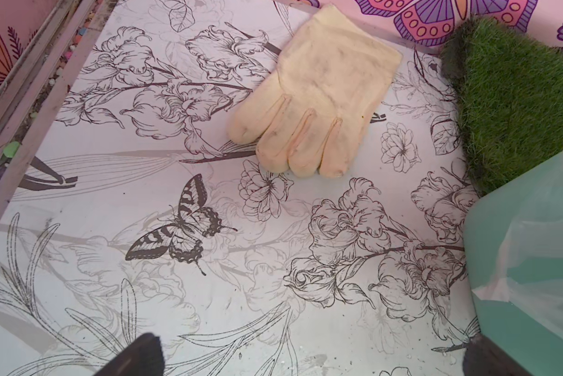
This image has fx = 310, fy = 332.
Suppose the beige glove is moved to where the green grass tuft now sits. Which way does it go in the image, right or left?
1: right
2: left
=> 1
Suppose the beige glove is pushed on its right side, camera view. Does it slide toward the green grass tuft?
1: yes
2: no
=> 2
